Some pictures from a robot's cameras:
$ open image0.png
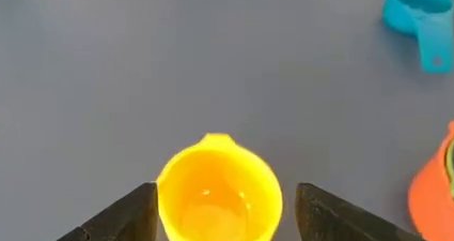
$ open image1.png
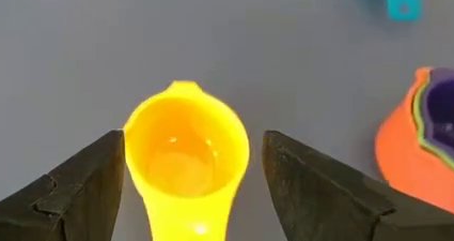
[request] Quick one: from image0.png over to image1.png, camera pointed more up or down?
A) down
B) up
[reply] A
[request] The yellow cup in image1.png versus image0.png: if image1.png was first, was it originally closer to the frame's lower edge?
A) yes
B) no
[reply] B
